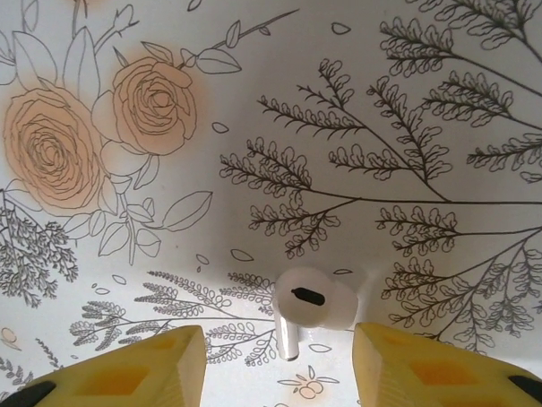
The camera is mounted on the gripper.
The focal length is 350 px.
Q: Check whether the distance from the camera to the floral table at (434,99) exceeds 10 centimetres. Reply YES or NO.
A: NO
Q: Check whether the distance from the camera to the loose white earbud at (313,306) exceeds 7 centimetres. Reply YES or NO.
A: YES
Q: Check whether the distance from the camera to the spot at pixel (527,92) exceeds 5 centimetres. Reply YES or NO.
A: YES
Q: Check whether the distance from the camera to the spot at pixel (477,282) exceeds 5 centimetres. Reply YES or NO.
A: YES
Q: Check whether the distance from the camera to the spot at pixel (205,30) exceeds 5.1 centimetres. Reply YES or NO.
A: YES
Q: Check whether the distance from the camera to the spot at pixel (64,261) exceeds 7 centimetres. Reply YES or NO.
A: YES
